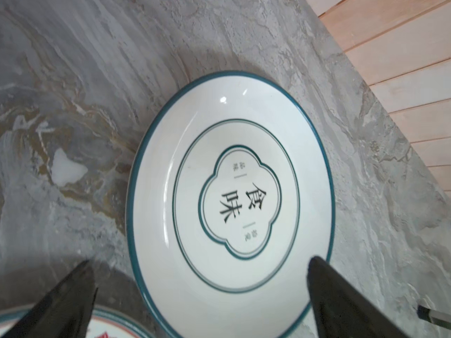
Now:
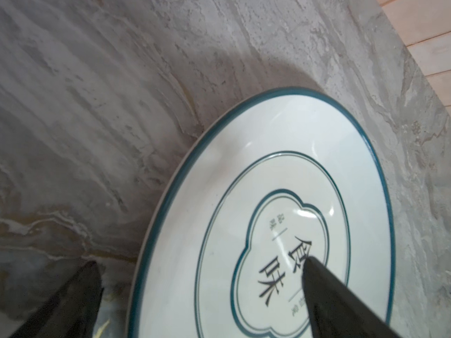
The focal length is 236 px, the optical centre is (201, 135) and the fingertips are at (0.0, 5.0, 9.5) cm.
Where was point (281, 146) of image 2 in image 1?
[247, 115]
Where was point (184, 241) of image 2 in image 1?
[169, 154]
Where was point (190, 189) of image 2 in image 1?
[176, 120]
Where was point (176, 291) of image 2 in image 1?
[160, 185]
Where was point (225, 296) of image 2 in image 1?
[195, 202]
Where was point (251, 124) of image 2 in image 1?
[224, 90]
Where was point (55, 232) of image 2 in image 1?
[98, 120]
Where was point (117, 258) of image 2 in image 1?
[129, 149]
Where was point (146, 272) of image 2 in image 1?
[140, 161]
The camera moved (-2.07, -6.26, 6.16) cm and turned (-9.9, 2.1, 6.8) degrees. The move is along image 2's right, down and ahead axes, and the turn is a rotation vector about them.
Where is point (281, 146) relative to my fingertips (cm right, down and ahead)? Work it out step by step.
In image 1: (247, 115)
Lens distortion: small
Without the rotation = (247, 115) rotated by (9.9, -2.1, -6.8) degrees = (234, 68)
Disparity in y = 68 - 146 = -78 px
Pixels from centre = 68 - 135 = -67 px
Depth = (focal length * move down - pixels from centre * move ahead) / disparity = (236 * (-6.26) - (-67) * 6.16) / (-78) = (-1477.36 - (-412.72)) / (-78) = -1064.64 / (-78) = 13.6 cm
Right of the camera = (x - centre x) * depth / focal length = (281 - 201) * 13.6 / 236 = 4.6 cm
Down from the camera = (y - centre y) * depth / focal length = (146 - 135) * 13.6 / 236 = 0.6 cm
From the fingertips = (right, down, depth) - fingertips = (4.6, 0.6, 13.6) - (0.0, 5.0, 9.5) = (4.6, -4.4, 4.1) cm
Would the fingertips close on that exact spot? no
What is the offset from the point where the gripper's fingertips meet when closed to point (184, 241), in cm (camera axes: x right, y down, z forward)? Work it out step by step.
In image 1: (169, 154)
Lens distortion: small
Without the rotation = (169, 154) rotated by (9.9, -2.1, -6.8) degrees = (160, 117)
Disparity in y = 117 - 241 = -124 px
Pixels from centre = 117 - 135 = -18 px
Depth = (focal length * move down - pixels from centre * move ahead) / disparity = (236 * (-6.26) - (-18) * 6.16) / (-124) = (-1477.36 - (-110.88)) / (-124) = -1366.48 / (-124) = 11.0 cm
Right of the camera ≈ -0.8 cm
Down from the camera ≈ 4.6 cm
From the fingertips = (right, down, depth) - fingertips = (-0.8, 4.6, 11.0) - (0.0, 5.0, 9.5) = (-0.8, -0.4, 1.5) cm
Would the fingertips close on that exact spot? maybe
